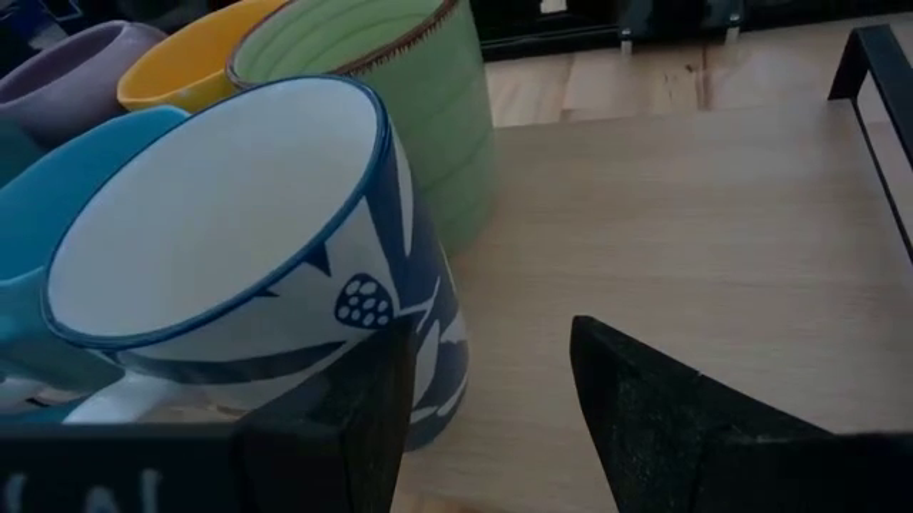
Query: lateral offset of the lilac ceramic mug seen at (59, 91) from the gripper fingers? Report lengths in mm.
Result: Left 187mm
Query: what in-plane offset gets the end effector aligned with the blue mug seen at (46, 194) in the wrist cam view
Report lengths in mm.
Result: Left 164mm and up 21mm
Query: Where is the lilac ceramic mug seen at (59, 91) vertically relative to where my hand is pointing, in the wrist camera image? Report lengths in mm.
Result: Up 57mm
